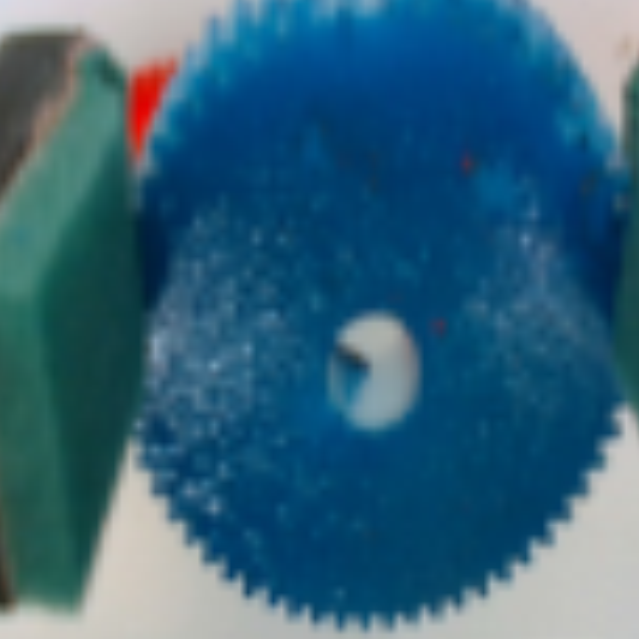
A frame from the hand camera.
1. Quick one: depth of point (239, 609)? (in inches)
about 15.4 in
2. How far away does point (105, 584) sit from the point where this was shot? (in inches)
about 14.9 in
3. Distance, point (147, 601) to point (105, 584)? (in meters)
about 0.030 m
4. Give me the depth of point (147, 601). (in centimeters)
about 38.3 cm
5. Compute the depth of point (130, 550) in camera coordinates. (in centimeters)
about 37.1 cm
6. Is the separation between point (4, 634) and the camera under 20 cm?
no
